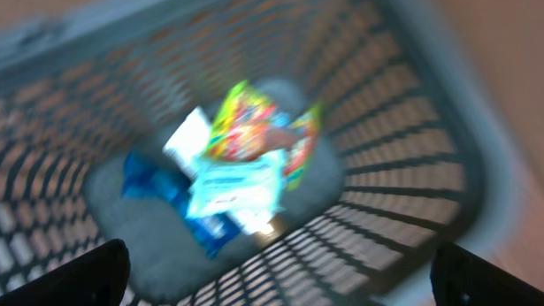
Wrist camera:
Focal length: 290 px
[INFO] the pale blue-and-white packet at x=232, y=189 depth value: 37.5 cm.
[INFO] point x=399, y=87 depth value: 27.8 cm.
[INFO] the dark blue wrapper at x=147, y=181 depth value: 38.5 cm.
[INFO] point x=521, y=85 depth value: 50.5 cm.
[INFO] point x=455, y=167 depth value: 25.8 cm.
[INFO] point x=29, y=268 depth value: 26.9 cm.
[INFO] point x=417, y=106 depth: 26.9 cm.
